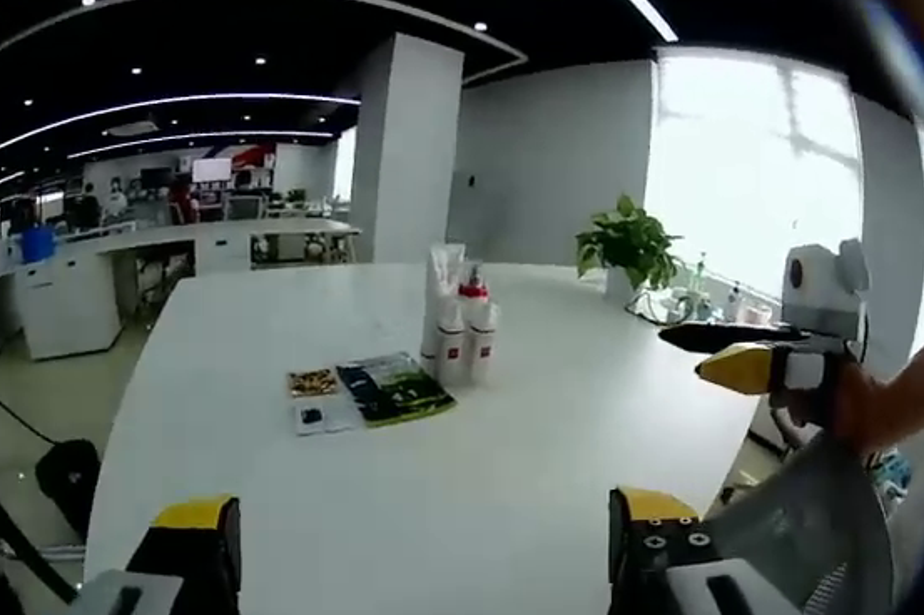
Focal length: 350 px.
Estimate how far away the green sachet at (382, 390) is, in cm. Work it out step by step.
Physical span ≈ 11.7 cm
Edge pixels: (349, 397), (434, 380)
Span in pixels = sqrt((434 - 349)^2 + (397 - 380)^2) = 87 px
Distance from the camera = focal length * physical span / span in pixels = 350 * 11.7 / 87 = 47.1 cm
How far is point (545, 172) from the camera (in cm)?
275.7
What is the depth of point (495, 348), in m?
0.61
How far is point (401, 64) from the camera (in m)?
2.25
